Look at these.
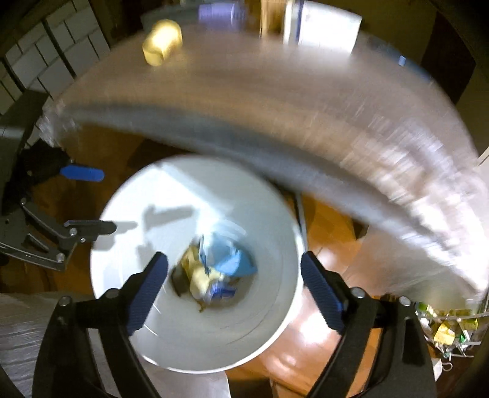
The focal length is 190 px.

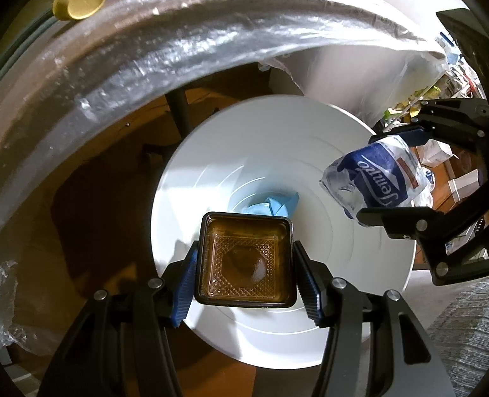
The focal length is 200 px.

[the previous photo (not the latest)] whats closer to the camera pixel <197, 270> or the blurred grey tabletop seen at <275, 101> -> The blurred grey tabletop seen at <275, 101>.
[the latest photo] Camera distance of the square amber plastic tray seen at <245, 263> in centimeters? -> Approximately 11.0 cm.
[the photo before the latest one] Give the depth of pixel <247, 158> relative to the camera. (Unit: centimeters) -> Approximately 10.5 cm.
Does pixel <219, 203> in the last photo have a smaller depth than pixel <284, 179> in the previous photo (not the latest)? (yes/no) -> No.
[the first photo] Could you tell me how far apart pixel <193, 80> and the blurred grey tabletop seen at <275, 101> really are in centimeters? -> Approximately 6.8 cm.
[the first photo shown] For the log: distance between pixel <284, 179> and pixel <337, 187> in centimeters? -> Approximately 3.0 cm.
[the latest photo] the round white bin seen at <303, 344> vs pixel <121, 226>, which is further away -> Pixel <121, 226>.
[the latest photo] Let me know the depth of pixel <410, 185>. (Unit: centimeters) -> Approximately 9.6 cm.
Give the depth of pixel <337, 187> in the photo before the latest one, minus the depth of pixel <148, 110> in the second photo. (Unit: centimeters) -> -84.5 cm.
